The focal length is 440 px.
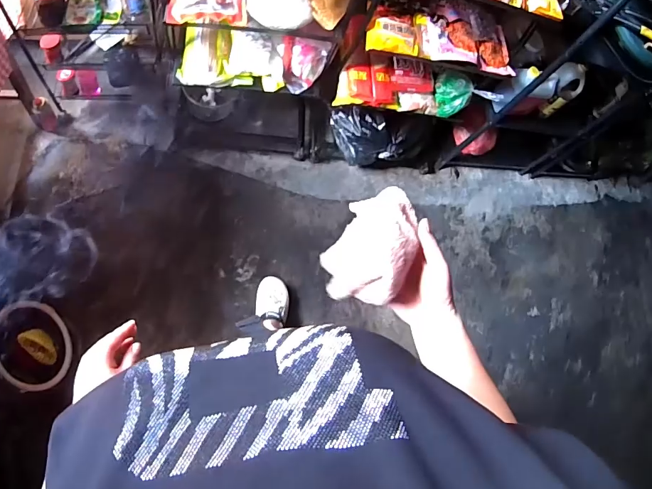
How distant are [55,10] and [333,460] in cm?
124.8

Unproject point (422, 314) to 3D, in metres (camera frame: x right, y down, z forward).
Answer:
(0.123, 0.090, 0.540)

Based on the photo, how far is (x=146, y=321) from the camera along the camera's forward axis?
1321 millimetres

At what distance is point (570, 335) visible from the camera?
5.828 feet

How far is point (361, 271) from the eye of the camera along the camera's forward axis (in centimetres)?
52.1

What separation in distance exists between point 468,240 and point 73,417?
1606mm

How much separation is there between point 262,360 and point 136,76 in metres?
1.406

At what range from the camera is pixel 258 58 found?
113.7 cm

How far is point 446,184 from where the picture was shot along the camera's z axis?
171.0cm

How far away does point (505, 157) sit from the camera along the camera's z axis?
1774mm

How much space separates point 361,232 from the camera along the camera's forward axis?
1.767 feet

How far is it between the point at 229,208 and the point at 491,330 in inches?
44.53

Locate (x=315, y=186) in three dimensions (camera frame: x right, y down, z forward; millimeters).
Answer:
(-38, -209, 1563)

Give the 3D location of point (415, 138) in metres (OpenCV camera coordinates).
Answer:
(0.321, -0.360, 1.484)

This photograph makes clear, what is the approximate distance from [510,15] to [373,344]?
1176 mm

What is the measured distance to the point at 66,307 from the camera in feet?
4.013

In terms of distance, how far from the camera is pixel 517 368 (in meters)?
1.689
